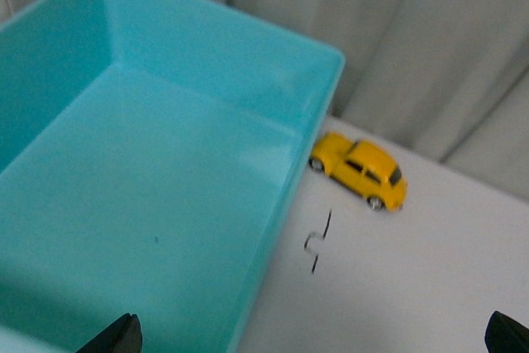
If this image were displayed mirrored, would the yellow car show up on the left or right half?
Answer:
left
Suppose someone nudged the yellow car farther from the gripper. In the camera's view, would it shift left or right?
Answer:
right
